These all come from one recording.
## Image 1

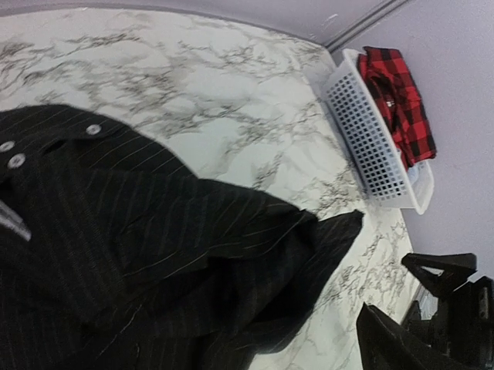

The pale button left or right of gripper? Left
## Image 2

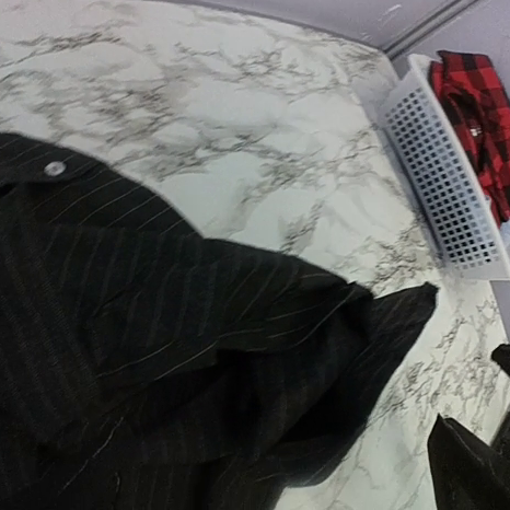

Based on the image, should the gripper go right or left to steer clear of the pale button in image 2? Right
